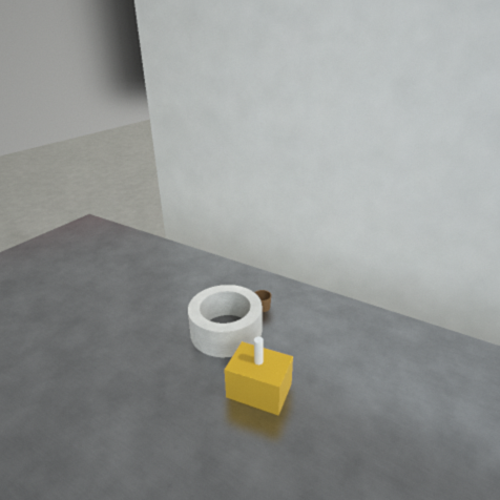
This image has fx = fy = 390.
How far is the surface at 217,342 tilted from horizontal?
90°
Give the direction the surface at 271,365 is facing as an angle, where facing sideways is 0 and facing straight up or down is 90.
90°
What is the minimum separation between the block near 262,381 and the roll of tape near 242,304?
0.025 meters
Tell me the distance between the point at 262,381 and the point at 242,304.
0.174 meters
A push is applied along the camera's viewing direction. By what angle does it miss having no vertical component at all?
30°
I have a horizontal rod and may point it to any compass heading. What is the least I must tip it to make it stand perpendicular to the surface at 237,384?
0°
